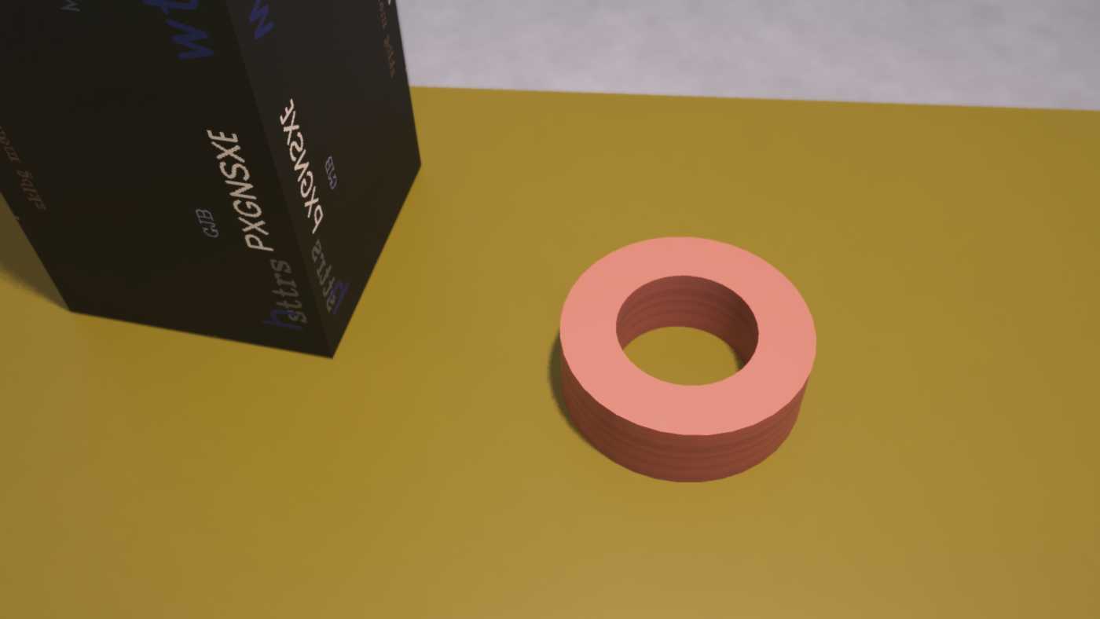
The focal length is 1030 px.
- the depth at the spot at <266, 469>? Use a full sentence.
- The camera is separated from the spot at <266, 469> by 23.3 centimeters.
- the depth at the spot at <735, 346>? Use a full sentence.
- Along the camera's viewing axis, the spot at <735, 346> is 25.1 centimeters out.
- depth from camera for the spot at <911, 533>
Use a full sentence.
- In camera coordinates, the spot at <911, 533> has a depth of 21.9 centimeters.
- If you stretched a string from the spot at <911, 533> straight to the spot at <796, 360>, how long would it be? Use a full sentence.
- The distance separating the spot at <911, 533> and the spot at <796, 360> is roughly 4.4 centimeters.
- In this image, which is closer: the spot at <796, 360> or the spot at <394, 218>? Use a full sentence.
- In the depth comparison of the spot at <796, 360> and the spot at <394, 218>, the closer one is the spot at <796, 360>.
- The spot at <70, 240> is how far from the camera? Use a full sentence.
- The photo places the spot at <70, 240> at a depth of 24.0 centimeters.
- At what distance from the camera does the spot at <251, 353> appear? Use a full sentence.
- Relative to the camera, the spot at <251, 353> sits at a depth of 25.5 centimeters.
